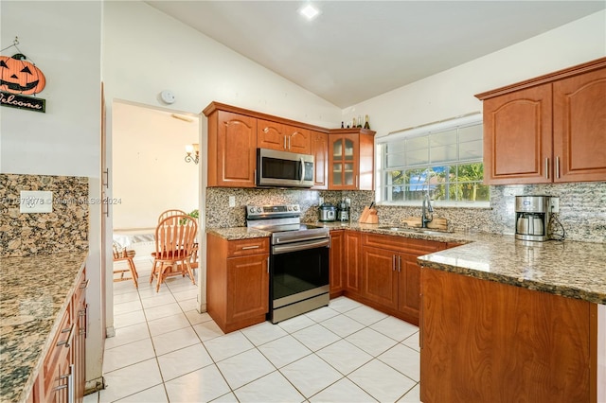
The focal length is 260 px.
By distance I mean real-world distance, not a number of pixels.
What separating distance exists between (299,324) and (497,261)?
5.82 feet

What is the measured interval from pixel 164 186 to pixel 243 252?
3733mm

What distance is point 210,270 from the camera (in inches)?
108

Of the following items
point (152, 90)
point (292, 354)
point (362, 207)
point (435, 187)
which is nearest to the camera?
point (292, 354)

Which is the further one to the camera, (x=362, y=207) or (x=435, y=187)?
(x=362, y=207)

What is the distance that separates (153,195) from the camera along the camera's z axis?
5.18 metres

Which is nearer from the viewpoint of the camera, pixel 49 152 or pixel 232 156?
pixel 49 152

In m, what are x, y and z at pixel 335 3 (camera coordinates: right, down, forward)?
(0.26, -1.58, 2.11)

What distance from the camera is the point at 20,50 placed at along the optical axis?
4.51 feet

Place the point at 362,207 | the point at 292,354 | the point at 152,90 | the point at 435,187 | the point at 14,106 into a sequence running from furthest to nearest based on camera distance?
the point at 362,207
the point at 435,187
the point at 152,90
the point at 292,354
the point at 14,106

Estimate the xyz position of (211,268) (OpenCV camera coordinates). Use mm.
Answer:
(-941, 688, 2721)

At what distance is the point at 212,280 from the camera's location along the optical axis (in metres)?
2.68

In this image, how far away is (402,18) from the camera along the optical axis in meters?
2.17

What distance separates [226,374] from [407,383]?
1217 mm

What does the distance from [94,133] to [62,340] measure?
3.87ft

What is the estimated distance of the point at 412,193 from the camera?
3.25 meters

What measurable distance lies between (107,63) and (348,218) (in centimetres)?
313

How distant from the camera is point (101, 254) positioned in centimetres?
178

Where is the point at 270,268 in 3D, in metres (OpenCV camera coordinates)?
(-0.31, 0.64, 2.54)

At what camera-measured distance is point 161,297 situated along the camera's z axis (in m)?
3.19

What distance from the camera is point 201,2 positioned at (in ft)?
7.76

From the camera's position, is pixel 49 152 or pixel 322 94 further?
pixel 322 94

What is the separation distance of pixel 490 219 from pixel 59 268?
10.2 feet
